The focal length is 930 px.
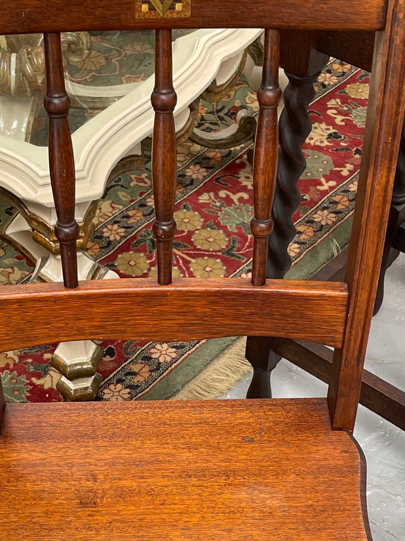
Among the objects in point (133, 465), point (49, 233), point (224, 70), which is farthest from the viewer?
point (224, 70)

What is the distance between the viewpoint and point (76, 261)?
1.05 m

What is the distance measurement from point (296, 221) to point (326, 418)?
1.09m

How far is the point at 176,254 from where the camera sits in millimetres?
2058

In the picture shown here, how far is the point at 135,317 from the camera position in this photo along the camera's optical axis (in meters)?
1.06

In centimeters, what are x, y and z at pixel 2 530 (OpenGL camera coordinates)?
(-22, -28, -99)

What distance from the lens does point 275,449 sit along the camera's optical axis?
109cm

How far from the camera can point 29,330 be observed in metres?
1.04

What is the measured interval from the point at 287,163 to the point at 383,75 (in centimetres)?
62

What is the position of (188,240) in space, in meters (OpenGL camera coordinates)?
(-0.03, 0.06, -2.11)

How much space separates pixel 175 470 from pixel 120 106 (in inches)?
33.4

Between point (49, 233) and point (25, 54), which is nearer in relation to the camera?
point (49, 233)

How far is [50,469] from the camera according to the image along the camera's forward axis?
105 cm

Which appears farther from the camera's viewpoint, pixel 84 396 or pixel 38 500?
pixel 84 396

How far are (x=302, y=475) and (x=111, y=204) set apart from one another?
1.25 meters

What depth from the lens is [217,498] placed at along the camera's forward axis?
1030 millimetres

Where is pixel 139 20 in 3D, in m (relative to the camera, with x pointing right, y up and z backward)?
(-0.06, 0.23, -0.90)

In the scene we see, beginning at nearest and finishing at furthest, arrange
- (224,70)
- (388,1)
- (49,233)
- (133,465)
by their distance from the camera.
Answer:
(388,1) < (133,465) < (49,233) < (224,70)

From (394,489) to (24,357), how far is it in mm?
763

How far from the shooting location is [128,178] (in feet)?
7.53

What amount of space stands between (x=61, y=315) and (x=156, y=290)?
11 centimetres

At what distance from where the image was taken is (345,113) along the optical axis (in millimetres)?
2513
